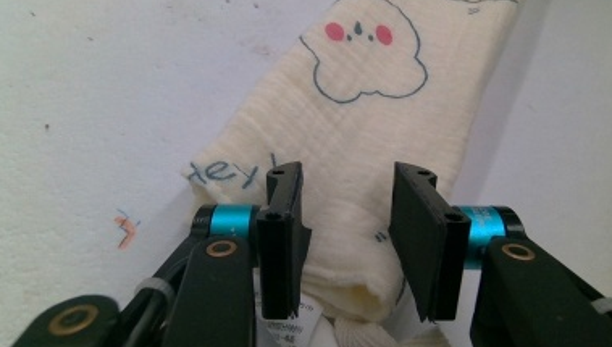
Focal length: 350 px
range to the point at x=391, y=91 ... 14.3 cm
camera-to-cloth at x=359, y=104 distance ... 13.6 cm
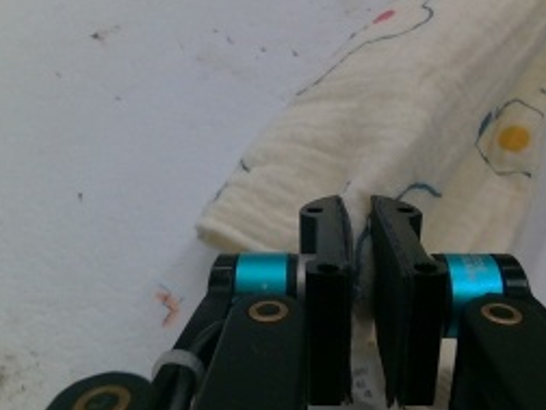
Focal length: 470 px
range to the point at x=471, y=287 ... 7.5 cm
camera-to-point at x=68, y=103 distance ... 19.3 cm
